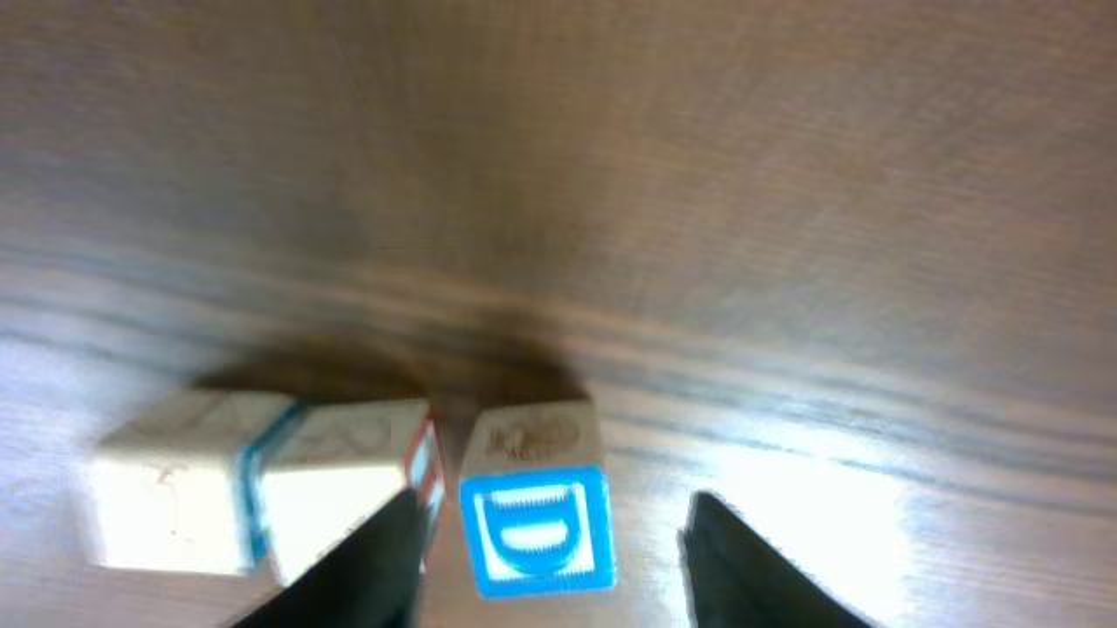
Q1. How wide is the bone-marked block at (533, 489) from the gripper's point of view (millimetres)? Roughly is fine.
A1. 29

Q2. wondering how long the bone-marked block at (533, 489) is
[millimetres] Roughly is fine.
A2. 41

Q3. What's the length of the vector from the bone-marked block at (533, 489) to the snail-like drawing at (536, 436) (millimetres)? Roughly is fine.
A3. 15

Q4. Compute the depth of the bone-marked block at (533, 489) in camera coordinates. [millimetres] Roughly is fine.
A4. 111

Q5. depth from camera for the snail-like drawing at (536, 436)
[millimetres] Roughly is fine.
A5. 124

